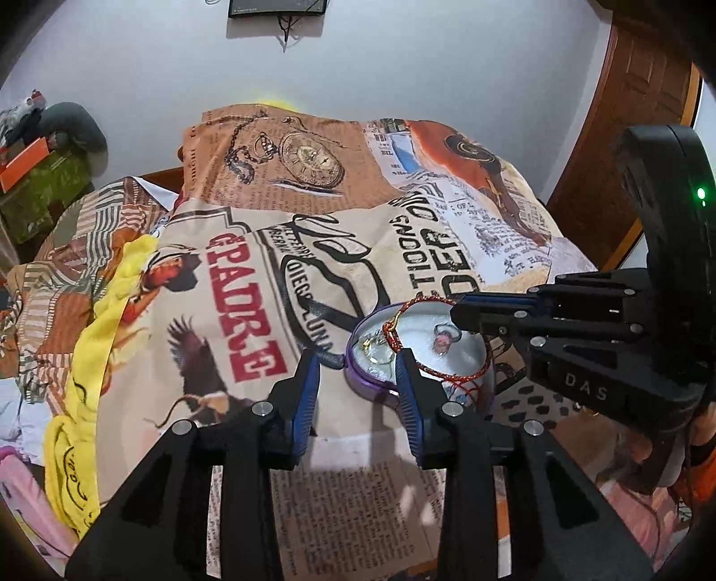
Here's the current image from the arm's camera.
In this picture, how far from the camera is the spot at pixel x=333, y=381? Reply in plain English.
It's roughly 18.2 centimeters from the lens.
I want to know how far the spot at pixel x=474, y=115 is from the camera. Reply in plain English.
125.9 centimeters.
What's the 3D distance the spot at pixel x=470, y=83 to the spot at pixel x=217, y=366? Reply in plain English.
Straight line: 165.1 centimeters.
How much is the distance from the spot at pixel x=478, y=256 to the spot at pixel x=333, y=381? Reply in plain English.
Straight line: 20.2 centimeters.
